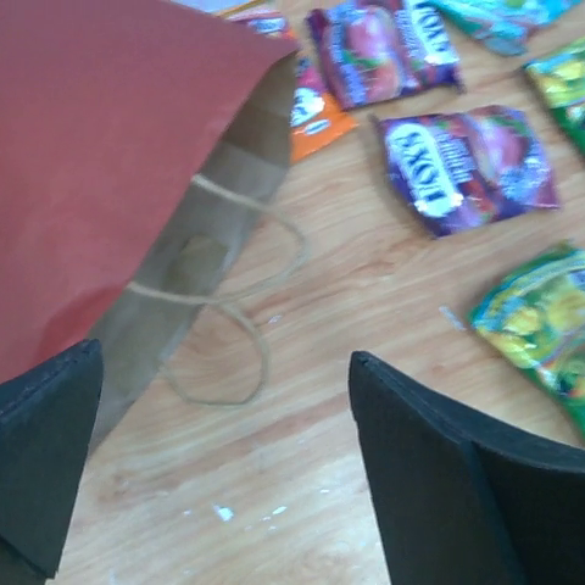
Q: If this photo were printed as a transparency, would the purple packet near (472, 170) appear on the left or right when viewed face-down? Format: JSON
A: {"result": "left"}
Q: Which border of the image, left or right, is farther from the yellow-green packet near (545, 316)? Format: JSON
A: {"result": "left"}
Q: To tow the dark red paper bag near (12, 171) toward the nearer side edge of the picture, do you pull it left? Format: JSON
A: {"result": "yes"}
